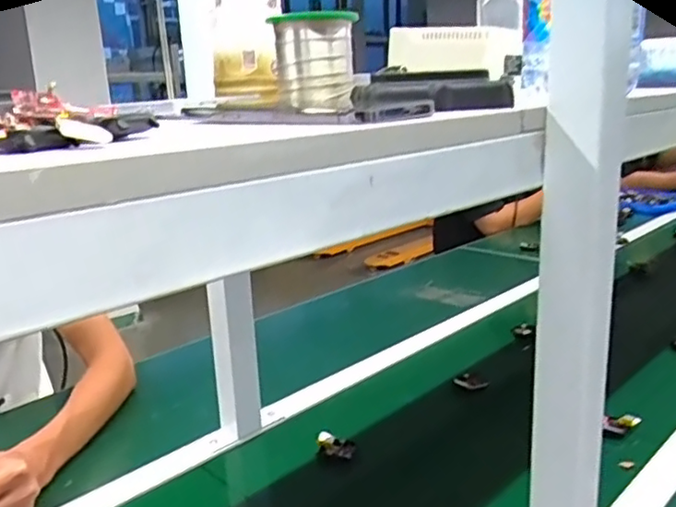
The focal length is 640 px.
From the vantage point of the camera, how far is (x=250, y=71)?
1.803ft

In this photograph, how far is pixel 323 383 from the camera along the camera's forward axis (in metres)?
0.87

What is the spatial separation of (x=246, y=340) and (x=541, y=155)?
1.497ft

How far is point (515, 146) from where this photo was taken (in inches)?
16.24

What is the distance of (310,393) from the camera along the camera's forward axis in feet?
2.81

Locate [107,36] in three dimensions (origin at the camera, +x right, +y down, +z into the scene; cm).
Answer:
(-91.1, -85.8, 252.3)

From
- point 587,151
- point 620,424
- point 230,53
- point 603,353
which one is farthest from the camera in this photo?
point 620,424

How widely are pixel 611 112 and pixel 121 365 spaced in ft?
2.43

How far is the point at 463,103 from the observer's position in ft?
1.42

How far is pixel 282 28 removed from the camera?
464 mm

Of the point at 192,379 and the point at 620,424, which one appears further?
the point at 192,379

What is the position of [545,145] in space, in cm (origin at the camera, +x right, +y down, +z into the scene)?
(14.5, -7.6, 44.5)

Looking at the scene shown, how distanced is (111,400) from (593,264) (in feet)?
2.17

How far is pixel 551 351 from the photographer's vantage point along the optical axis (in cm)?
46.8

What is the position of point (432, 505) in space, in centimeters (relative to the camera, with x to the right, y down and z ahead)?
(13.9, 37.2, 94.1)

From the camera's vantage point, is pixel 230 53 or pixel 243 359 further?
pixel 243 359

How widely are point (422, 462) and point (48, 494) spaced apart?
507 millimetres

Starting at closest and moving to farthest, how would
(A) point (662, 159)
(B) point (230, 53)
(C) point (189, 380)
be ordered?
(B) point (230, 53) < (C) point (189, 380) < (A) point (662, 159)

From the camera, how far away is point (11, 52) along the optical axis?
7.802 feet

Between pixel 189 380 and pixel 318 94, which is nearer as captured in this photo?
pixel 318 94

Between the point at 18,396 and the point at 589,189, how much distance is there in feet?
2.97

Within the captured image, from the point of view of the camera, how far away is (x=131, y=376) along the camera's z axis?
92.3 centimetres

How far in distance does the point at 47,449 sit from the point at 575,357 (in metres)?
0.57
